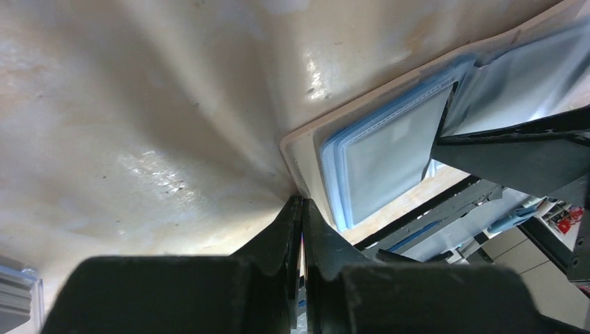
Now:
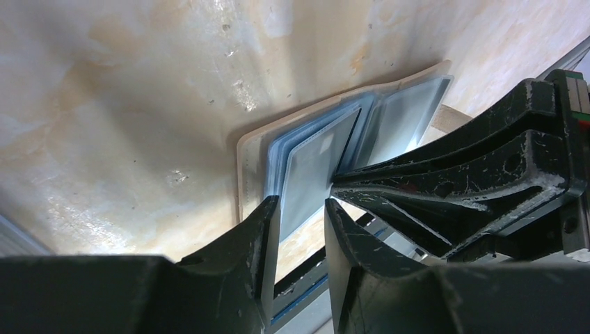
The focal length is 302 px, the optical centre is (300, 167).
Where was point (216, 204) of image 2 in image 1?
[224, 212]
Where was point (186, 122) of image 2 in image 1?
[165, 130]
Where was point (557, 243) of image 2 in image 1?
out of view
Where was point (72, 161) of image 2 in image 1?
[18, 182]
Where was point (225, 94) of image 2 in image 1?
[214, 95]
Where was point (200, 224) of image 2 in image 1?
[208, 230]
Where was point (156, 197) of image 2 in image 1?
[144, 209]
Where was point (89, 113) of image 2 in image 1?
[18, 129]
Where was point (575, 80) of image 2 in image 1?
out of view
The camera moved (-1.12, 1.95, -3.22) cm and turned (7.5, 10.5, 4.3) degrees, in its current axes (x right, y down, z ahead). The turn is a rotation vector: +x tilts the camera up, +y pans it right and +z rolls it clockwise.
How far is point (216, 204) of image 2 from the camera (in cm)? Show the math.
Match in image 1: (224, 212)
Lens distortion: small
Corrected for the turn = (224, 212) rotated by (-7.5, -10.5, -4.3) degrees = (164, 266)
Shift in y = 266 - 204 = 62 px
Pixels from centre = 266 - 167 = 99 px
Depth = (focal length · move down - pixels from centre · move ahead) / shift = (302 · 1.95 - 99 · (-3.22)) / 62 = (588.9 - (-318.78)) / 62 = 907.68 / 62 = 14.6 cm
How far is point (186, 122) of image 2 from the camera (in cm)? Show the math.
Match in image 1: (165, 130)
Lens distortion: small
Corrected for the turn = (165, 130) rotated by (-7.5, -10.5, -4.3) degrees = (92, 181)
Shift in x = 92 - 186 = -94 px
Pixels from centre = 92 - 300 = -208 px
Depth = (focal length · move right - pixels from centre · move ahead) / shift = (302 · (-1.12) - (-208) · (-3.22)) / (-94) = (-338.24 - 669.76) / (-94) = -1008 / (-94) = 10.7 cm
